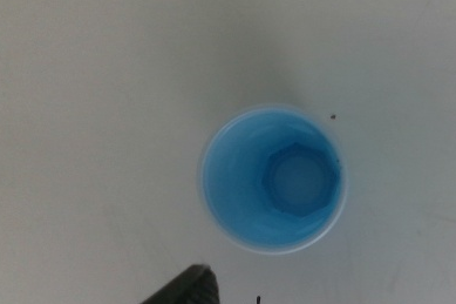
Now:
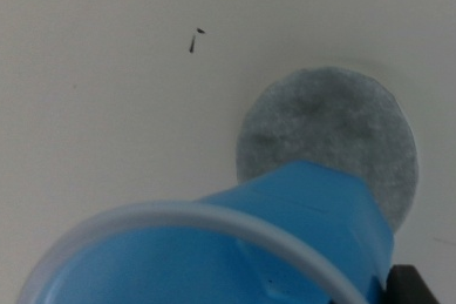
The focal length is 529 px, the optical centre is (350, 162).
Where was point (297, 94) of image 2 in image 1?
out of view
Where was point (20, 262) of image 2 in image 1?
out of view
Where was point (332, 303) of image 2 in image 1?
on the gripper
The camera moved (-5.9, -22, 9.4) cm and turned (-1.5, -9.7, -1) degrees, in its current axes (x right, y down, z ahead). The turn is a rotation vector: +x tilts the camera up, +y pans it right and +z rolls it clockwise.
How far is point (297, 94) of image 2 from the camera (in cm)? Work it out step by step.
In image 1: out of view, so can't triangulate
Depth by eye ≈ 24.1 cm
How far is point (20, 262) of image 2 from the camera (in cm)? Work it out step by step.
In image 1: out of view, so can't triangulate
Depth by eye ≈ 28.7 cm
